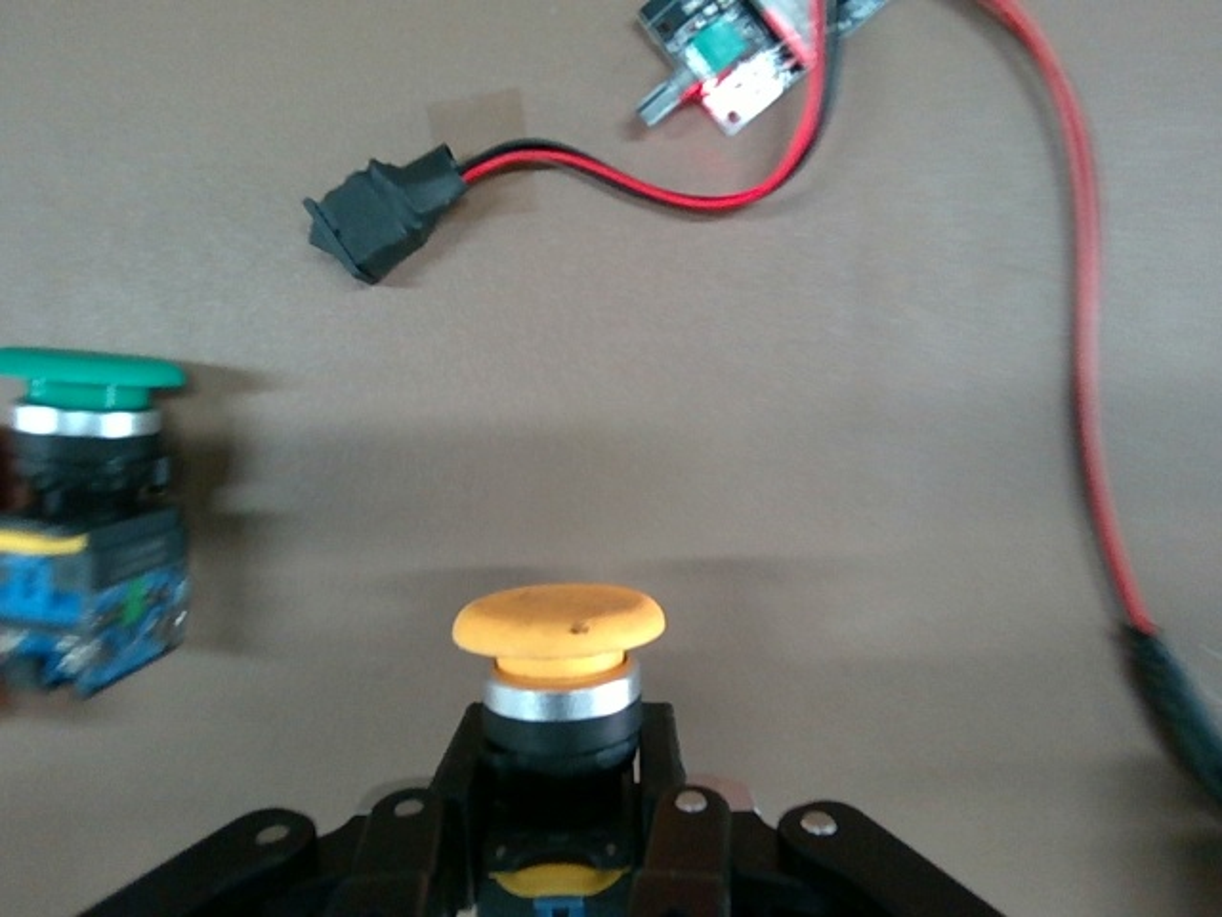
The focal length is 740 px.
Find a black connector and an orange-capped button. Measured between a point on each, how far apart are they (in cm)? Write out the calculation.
Black connector: pixel (371, 213), depth ≈ 17.4 cm
Orange-capped button: pixel (558, 661), depth ≈ 12.6 cm
Difference across the image ≈ 10.5 cm
Depth difference = 17.4 - 12.6 = 4.8 cm
Total distance = √(difference across the image² + depth difference²) = √(10.5² + 4.8²) = 11.5 cm
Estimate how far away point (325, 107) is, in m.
0.182
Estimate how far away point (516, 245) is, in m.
0.185
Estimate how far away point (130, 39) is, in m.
0.182
